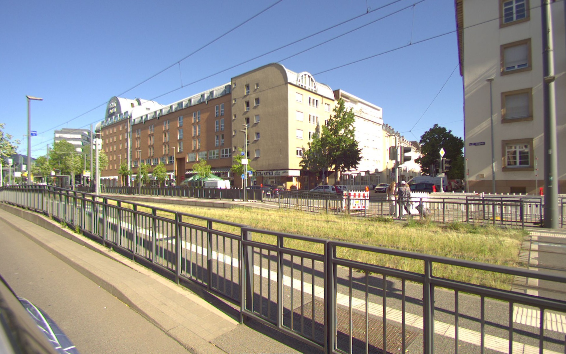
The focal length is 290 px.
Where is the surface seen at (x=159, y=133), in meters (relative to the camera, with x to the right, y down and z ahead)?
(-28.62, -9.89, 70.81)

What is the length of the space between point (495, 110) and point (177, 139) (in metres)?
58.7

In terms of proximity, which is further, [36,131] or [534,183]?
[534,183]

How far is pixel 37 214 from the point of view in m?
9.90

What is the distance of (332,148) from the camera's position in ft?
143

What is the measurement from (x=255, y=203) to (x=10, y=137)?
20919mm

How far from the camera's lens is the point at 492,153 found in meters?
20.1

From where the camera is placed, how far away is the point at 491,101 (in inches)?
787

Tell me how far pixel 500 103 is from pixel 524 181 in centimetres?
526

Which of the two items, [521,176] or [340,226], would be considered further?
[521,176]

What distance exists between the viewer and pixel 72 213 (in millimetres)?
7374

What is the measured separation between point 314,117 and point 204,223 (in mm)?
39914

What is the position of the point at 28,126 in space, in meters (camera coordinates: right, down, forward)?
(-10.53, -2.03, 12.36)

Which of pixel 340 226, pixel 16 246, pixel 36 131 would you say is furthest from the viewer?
pixel 36 131

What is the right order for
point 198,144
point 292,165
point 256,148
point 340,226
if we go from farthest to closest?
point 198,144 > point 256,148 > point 292,165 > point 340,226

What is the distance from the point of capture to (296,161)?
145ft

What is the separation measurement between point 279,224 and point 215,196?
12010 mm

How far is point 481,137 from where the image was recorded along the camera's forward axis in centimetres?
2052

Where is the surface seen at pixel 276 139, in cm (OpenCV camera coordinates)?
(-38, -544, 4448)

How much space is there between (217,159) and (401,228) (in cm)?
4892

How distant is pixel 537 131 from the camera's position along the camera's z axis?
18.5m

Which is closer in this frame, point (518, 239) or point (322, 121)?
point (518, 239)

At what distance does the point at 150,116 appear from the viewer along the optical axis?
74.8m
